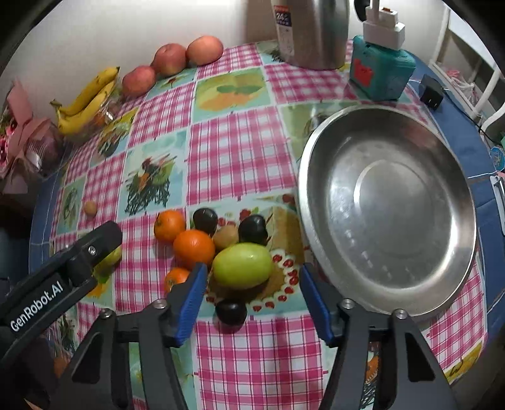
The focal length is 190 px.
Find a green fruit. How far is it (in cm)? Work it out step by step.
Pixel: (244, 265)
Endpoints: (213, 272), (271, 260)
Size in the image = √((271 − 213)² + (272 − 260)²) = 59 px
Physical size ≈ 4.8 cm
Distance from the camera = focal length × physical size ÷ size in the image = 190 × 4.8 ÷ 59 = 15.5 cm
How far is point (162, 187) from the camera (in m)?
0.22
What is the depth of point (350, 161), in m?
0.19
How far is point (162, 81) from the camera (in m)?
0.31
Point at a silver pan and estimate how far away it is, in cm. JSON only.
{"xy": [386, 202], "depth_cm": 17.0}
